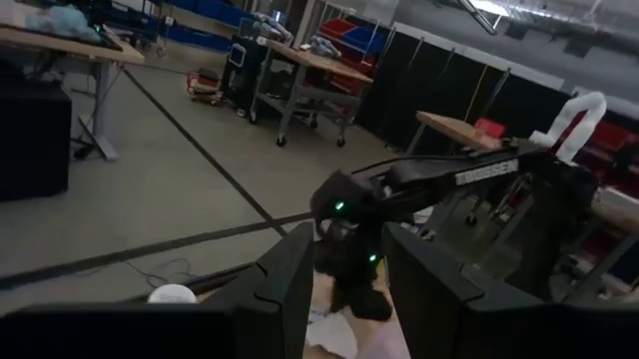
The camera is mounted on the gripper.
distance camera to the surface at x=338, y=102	4.01 meters
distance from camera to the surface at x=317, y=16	5.00 meters
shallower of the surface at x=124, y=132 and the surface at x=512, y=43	the surface at x=124, y=132
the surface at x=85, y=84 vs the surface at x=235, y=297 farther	the surface at x=85, y=84
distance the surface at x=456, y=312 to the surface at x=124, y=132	3.12 meters
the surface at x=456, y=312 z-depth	0.06 meters
